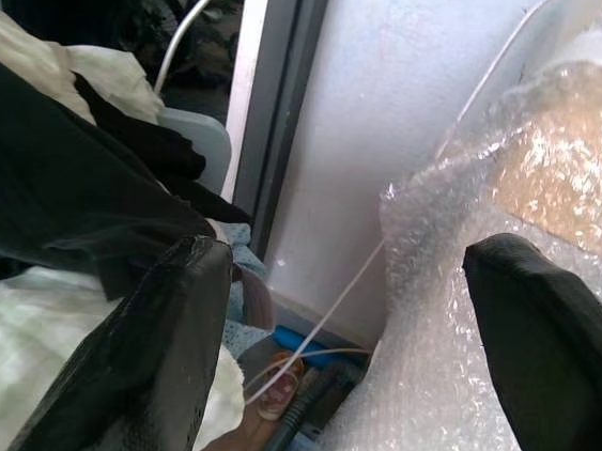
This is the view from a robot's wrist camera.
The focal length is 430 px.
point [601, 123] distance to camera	18.2 cm
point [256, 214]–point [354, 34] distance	36.5 cm
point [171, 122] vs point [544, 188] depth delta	25.2 cm
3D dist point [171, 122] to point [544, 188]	35.9 cm
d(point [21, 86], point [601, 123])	31.4 cm
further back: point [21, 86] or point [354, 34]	Point [354, 34]
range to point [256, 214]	84.1 cm
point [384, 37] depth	66.9 cm
